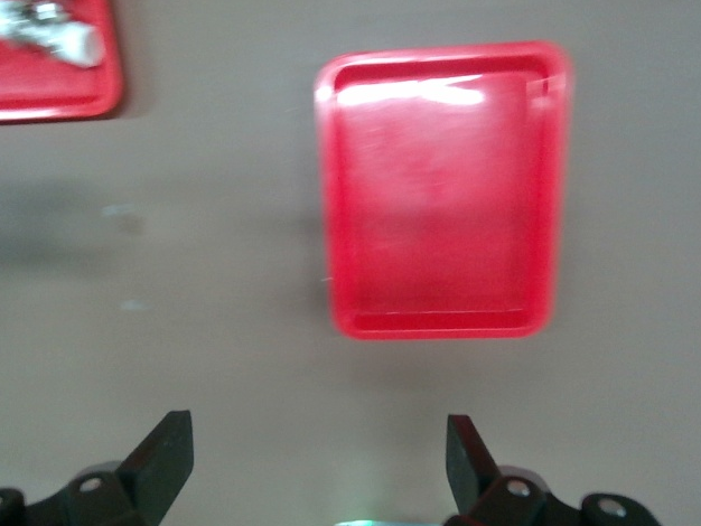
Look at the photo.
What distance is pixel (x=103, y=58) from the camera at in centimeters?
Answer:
about 49.5cm
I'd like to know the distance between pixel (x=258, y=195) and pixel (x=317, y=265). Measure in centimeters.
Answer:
about 11.5cm
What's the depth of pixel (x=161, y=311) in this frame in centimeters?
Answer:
about 59.2cm
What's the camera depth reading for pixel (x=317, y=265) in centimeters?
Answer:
about 55.7cm
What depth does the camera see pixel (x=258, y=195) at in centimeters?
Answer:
about 53.8cm
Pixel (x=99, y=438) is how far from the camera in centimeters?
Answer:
about 65.9cm
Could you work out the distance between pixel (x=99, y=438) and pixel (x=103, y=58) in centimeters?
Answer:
about 54.0cm
